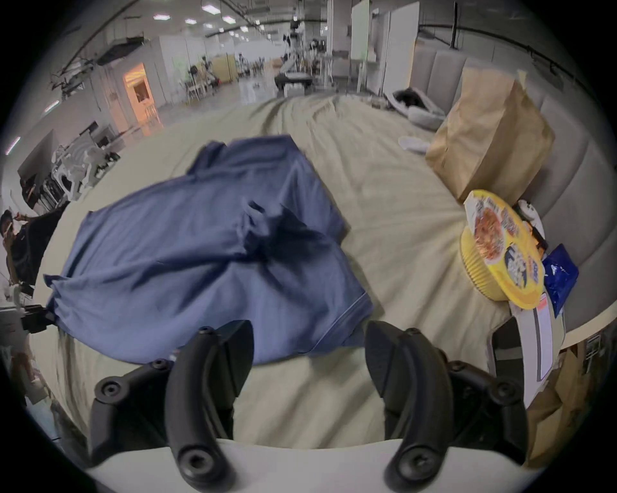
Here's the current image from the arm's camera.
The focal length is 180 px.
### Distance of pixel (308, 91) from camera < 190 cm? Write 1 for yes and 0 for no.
0

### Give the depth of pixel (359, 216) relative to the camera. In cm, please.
The camera is 23.1 cm from pixel (359, 216).

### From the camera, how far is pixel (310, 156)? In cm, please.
Its depth is about 30.6 cm.

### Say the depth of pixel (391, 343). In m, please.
Roughly 0.077 m from the viewpoint.

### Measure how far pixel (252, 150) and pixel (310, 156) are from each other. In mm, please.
It's about 105 mm.

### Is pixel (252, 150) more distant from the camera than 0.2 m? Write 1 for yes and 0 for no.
1

